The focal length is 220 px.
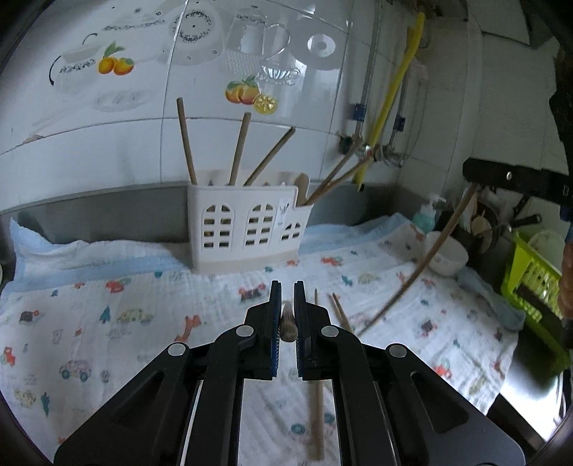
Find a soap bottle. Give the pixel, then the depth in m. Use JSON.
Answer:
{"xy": [425, 214], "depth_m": 0.506}

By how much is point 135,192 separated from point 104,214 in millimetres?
70

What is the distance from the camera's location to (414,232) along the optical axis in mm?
499

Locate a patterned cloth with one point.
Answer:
(107,322)

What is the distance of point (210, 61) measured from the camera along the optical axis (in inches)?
10.12

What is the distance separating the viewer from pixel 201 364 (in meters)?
0.07

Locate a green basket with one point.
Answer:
[533,286]

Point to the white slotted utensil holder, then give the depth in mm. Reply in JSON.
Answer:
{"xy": [247, 229], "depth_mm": 309}

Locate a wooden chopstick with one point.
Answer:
[288, 322]

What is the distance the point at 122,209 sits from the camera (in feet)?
0.93

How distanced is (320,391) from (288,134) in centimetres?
29.3

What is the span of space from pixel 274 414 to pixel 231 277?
0.692 ft

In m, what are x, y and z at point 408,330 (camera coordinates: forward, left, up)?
(0.276, -0.183, -0.149)

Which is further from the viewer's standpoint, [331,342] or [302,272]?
[302,272]

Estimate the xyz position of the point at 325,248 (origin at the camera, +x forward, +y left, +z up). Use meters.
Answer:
(0.446, -0.076, -0.035)

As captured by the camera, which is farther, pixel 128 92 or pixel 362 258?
pixel 362 258

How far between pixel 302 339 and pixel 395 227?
0.52m

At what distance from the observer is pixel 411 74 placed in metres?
0.45

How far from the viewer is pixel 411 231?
503 mm

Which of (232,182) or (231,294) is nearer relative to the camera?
(232,182)

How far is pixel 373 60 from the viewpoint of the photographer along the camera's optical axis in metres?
0.34

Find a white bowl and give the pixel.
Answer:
[447, 256]

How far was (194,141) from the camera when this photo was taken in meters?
0.32
